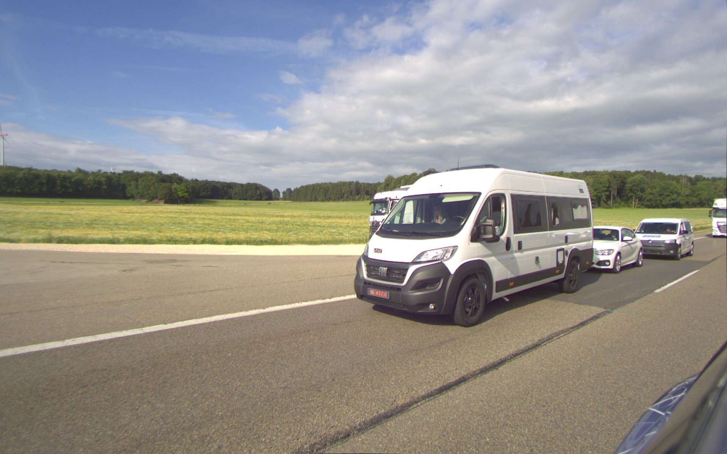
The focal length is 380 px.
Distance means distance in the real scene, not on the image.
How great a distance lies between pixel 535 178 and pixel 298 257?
34.6ft

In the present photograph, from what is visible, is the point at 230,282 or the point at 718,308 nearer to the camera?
the point at 718,308

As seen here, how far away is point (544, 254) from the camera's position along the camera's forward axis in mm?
7074

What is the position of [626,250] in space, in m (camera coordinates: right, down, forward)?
(8.36, 0.83, 11.74)

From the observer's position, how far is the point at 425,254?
18.0 ft

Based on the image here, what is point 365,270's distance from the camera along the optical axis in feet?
19.8

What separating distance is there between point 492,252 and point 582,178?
4.43 meters

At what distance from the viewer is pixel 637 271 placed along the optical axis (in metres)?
11.6

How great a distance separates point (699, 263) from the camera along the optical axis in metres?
13.6

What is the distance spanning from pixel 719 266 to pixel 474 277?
13.0 m

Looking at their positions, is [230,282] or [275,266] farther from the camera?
[275,266]

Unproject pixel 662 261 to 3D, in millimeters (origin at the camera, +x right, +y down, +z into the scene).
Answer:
(11635, 1449, 14407)

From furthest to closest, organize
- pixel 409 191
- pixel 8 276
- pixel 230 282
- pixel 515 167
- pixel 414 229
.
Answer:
1. pixel 8 276
2. pixel 230 282
3. pixel 409 191
4. pixel 515 167
5. pixel 414 229

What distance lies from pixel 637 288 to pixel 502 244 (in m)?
4.86

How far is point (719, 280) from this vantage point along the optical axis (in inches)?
388

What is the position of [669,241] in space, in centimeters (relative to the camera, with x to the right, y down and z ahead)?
(1290, 78, 1560)

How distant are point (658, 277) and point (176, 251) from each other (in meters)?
19.2

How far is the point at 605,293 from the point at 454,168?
418cm

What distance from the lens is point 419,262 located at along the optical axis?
5.43 m

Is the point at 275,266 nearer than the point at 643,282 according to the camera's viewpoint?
No

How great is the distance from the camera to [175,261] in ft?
45.8

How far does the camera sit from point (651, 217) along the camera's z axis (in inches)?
695

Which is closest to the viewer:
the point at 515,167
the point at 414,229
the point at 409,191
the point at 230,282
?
the point at 414,229
